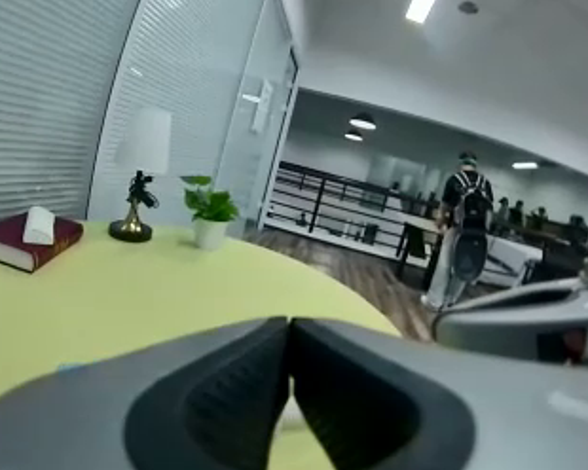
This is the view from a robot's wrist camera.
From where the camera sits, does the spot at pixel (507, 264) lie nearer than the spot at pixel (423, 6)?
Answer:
nope
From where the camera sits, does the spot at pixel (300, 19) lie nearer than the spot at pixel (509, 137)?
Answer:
yep
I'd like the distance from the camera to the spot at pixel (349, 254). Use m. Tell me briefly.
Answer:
Roughly 4.00 m.
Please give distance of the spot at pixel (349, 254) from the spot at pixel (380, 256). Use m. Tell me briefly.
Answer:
Somewhere around 0.56 m.
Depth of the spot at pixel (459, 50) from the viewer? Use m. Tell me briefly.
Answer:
The depth is 3.20 m.
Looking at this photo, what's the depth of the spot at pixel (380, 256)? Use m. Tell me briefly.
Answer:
4.24 m.
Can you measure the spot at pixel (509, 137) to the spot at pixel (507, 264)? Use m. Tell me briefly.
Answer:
Just about 1.80 m.
